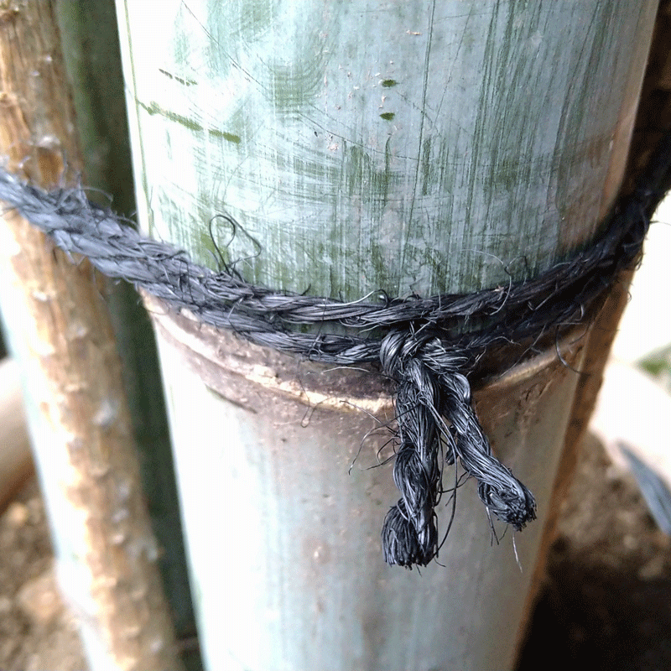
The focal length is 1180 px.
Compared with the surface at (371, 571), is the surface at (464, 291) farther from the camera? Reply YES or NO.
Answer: NO.
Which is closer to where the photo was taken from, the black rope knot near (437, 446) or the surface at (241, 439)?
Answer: The black rope knot near (437, 446).
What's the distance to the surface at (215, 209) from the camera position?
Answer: Approx. 23.6 centimeters.
